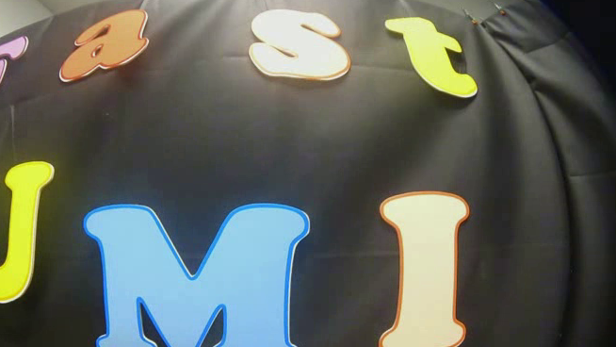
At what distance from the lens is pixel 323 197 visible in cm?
44.0

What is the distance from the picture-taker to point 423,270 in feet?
1.40

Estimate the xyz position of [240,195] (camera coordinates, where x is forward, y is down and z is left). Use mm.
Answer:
(420, 35, 95)

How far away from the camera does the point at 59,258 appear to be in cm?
33.5

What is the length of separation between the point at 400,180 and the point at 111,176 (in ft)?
1.48

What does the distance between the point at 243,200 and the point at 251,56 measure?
305 mm

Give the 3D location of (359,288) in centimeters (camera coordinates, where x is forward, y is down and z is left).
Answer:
(40.5, 18.1, -8.0)

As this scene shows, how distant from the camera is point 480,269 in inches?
17.57

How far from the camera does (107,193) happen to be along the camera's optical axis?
386mm

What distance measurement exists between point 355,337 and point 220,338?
0.654 feet

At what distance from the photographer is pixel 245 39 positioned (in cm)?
52.6

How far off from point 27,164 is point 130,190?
234 millimetres

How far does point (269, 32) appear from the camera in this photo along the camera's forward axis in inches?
21.24

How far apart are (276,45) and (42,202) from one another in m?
0.52

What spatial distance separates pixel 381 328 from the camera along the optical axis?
390 mm

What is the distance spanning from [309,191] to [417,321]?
11.17 inches

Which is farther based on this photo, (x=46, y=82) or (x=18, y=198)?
(x=46, y=82)

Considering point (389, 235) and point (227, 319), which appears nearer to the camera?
point (227, 319)

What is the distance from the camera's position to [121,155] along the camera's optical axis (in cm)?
41.0

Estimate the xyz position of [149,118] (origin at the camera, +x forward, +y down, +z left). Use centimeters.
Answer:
(43.9, -11.4, 24.7)

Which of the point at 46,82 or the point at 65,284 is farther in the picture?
the point at 46,82
